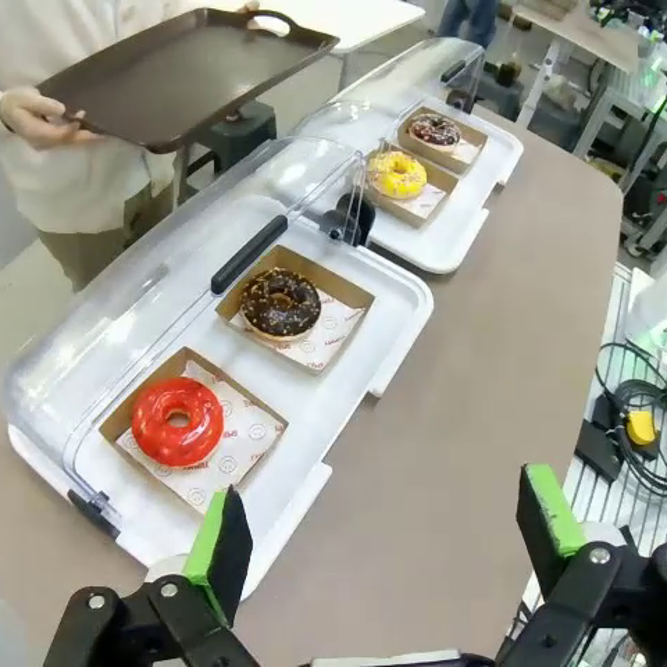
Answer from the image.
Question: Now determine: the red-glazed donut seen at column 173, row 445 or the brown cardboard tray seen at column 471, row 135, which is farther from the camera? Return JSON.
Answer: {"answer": "brown cardboard tray"}

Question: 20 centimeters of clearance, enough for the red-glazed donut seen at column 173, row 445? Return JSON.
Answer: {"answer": true}

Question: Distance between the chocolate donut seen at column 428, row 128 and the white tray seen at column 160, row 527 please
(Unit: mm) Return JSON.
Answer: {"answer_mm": 746}

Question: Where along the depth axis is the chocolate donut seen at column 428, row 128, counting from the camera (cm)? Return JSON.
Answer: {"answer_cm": 82}

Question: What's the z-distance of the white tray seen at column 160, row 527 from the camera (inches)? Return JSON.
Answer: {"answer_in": 17}

